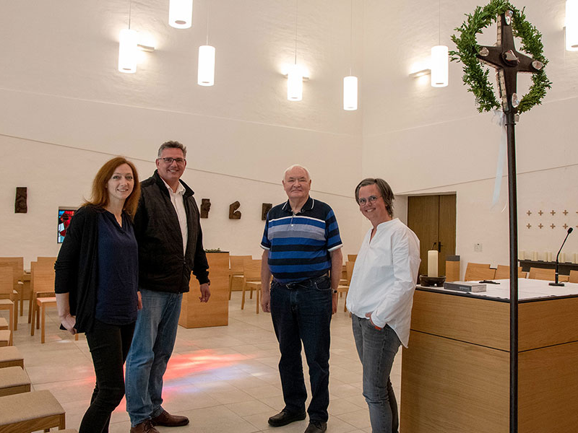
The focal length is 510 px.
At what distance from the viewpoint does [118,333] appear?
2.30m

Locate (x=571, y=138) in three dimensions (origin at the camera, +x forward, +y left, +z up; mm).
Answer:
(8382, -4716, 1306)

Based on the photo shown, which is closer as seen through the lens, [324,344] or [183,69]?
[324,344]

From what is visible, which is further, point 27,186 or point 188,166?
point 188,166

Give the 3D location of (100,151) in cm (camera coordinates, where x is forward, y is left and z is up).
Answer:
(931, 342, 118)

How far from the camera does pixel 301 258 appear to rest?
3.11 metres

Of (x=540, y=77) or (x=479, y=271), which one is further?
(x=479, y=271)

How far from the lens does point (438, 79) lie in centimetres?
912

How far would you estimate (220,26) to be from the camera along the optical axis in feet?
34.5

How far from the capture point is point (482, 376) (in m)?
2.28

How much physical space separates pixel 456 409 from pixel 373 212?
1.03 m

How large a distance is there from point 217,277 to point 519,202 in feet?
19.1

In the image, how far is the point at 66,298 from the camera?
2273mm

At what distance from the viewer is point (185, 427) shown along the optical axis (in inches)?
125

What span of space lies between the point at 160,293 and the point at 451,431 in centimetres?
173

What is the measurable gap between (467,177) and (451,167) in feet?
1.49

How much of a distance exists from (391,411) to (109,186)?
1.80m

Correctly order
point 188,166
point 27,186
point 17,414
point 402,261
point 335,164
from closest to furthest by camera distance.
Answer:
1. point 17,414
2. point 402,261
3. point 27,186
4. point 188,166
5. point 335,164

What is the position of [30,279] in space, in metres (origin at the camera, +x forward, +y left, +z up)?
(6.74, 3.39, -0.83)

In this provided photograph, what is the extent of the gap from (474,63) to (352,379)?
3.08 metres

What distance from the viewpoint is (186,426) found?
3194mm

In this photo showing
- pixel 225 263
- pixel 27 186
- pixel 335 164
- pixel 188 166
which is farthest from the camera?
pixel 335 164

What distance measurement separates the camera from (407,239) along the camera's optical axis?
7.89ft
